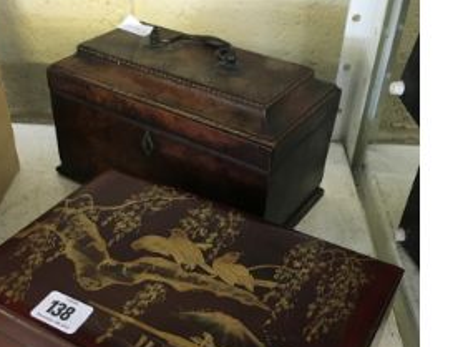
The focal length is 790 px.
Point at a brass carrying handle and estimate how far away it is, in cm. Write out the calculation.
Position in the image: (206, 40)
Edges: (151, 34), (234, 53)
Size in the image = √((234 - 151)² + (53 - 34)²) = 85 px
Real size ≈ 7.8 cm
Depth = focal length × real size / size in the image = 790 × 7.8 / 85 = 72.5 cm
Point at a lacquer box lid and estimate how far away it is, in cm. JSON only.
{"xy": [194, 311], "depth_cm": 55.4}
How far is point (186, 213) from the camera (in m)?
0.637
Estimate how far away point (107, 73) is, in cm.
72.8
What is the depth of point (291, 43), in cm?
86.1
